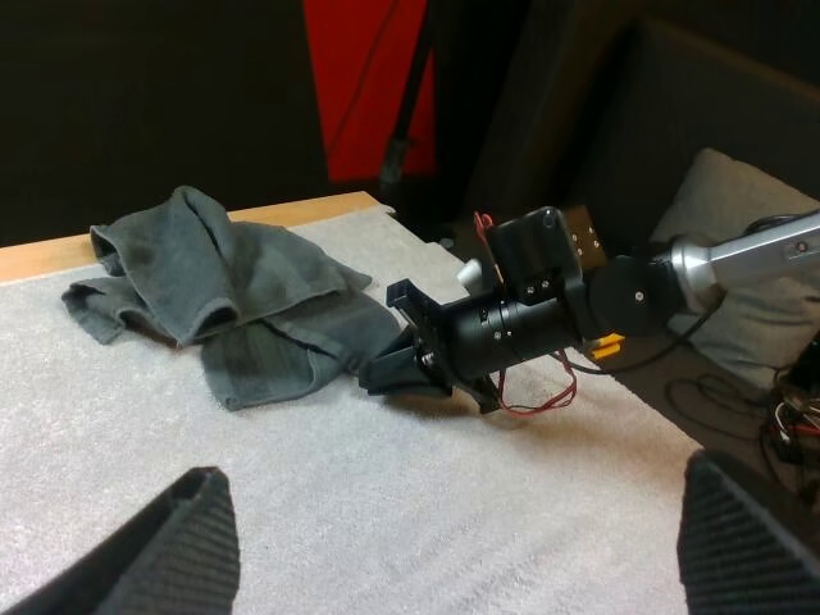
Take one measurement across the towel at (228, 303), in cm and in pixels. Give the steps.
Actual span ≈ 27.3 cm
Endpoints: (91, 233), (356, 369)
Span in the image = √((356 - 91)² + (369 - 233)²) = 298 px
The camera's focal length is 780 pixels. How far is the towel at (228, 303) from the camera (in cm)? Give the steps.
Depth = focal length · actual span / span in the image = 780 · 27.3 / 298 = 71.5 cm
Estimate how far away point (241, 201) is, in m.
1.534
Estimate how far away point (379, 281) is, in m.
0.816
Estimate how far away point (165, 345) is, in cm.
64.6
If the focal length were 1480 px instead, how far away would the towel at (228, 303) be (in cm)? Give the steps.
Depth = focal length · actual span / span in the image = 1480 · 27.3 / 298 = 135.6 cm
